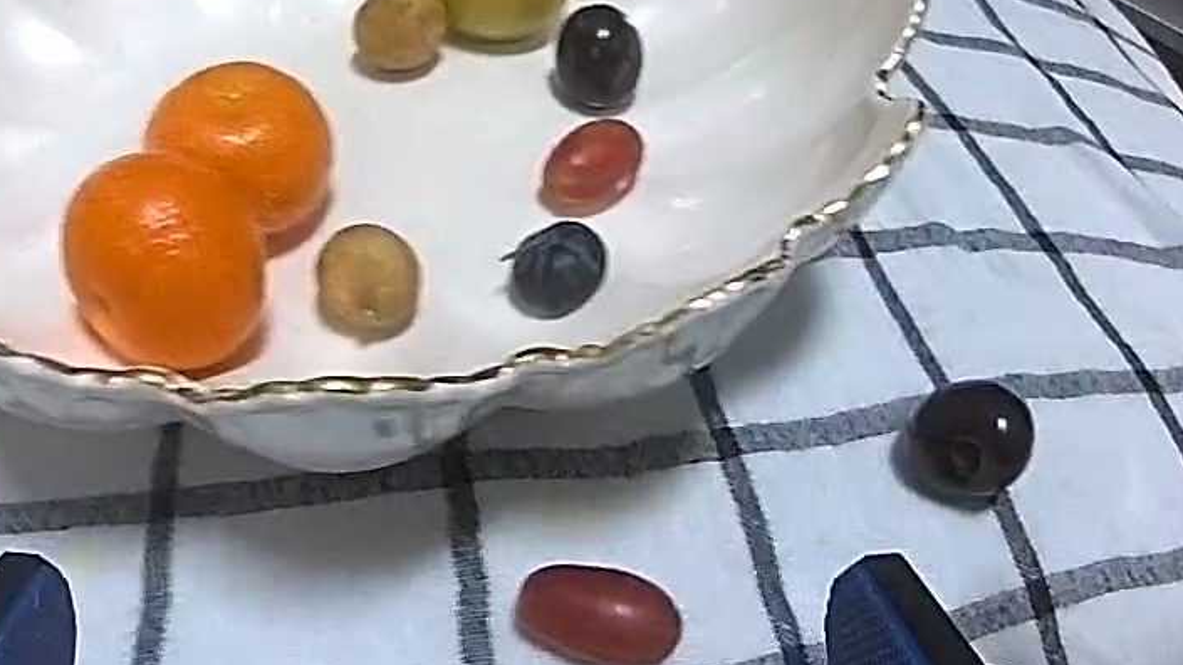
### Could you tell me whether the small tan fruit at pixel [363, 272] would fit into a gap 1 cm wide? Yes or no?
no

### In this image, which is closer: the dark grape at pixel [969, 440] or the scalloped white bowl?
the dark grape

